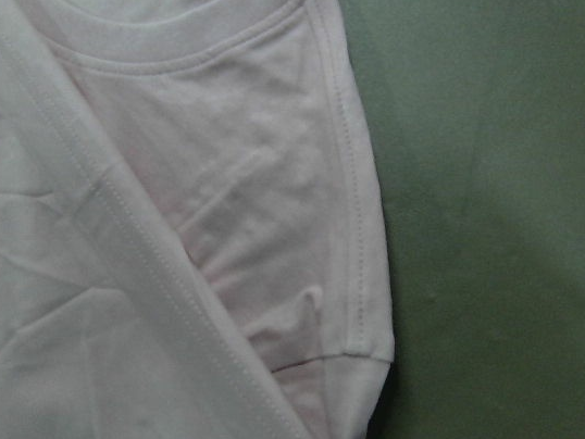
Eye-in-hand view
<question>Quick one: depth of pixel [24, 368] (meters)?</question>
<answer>About 0.191 meters from the camera.</answer>
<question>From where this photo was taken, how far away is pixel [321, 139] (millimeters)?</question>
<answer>Pixel [321, 139] sits about 180 millimeters away.</answer>
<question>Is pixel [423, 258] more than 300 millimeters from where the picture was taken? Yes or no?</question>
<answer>No.</answer>
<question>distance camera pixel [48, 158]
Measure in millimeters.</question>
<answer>194 millimeters.</answer>
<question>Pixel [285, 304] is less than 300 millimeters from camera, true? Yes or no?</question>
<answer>Yes.</answer>
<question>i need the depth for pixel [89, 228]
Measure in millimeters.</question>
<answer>Depth: 189 millimeters.</answer>
